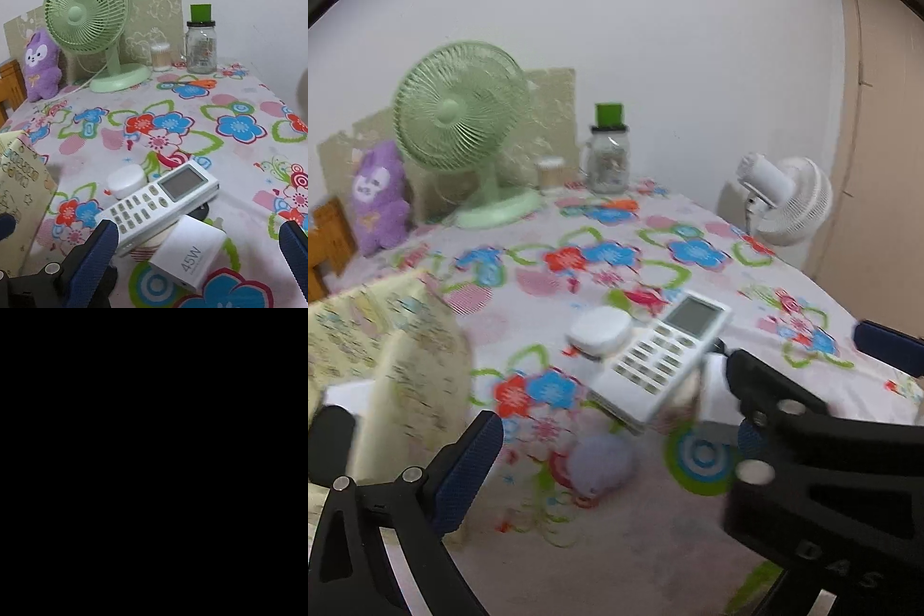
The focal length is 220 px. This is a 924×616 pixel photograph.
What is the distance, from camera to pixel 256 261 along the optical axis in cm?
16.4

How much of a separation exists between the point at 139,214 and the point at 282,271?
142mm

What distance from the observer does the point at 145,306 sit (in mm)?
154

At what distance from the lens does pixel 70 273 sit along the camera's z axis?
0.07 metres

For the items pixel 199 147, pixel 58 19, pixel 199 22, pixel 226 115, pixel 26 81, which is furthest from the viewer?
pixel 26 81

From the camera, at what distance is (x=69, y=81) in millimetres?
665

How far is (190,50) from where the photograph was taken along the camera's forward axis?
507 mm

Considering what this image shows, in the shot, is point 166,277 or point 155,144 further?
point 155,144

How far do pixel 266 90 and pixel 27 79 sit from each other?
659 mm

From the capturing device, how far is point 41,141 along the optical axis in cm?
39.9

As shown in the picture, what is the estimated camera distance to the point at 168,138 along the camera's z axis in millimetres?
329

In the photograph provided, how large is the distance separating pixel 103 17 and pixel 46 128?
25.8 cm

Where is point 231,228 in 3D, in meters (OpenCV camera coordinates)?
(0.075, 0.074, 0.197)

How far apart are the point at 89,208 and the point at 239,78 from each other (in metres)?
0.44

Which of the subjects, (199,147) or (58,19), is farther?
(58,19)

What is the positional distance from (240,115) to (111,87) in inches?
12.61

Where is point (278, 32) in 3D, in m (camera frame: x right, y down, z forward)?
(0.390, -0.419, 0.560)

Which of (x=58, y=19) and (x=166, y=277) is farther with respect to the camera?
(x=58, y=19)

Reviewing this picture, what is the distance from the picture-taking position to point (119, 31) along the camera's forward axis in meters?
0.42

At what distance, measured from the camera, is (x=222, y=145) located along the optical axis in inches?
11.64

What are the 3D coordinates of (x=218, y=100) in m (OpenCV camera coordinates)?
(0.123, -0.106, 0.404)

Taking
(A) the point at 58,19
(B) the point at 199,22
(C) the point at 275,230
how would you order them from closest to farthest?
1. (C) the point at 275,230
2. (A) the point at 58,19
3. (B) the point at 199,22

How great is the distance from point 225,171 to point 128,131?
0.573 ft
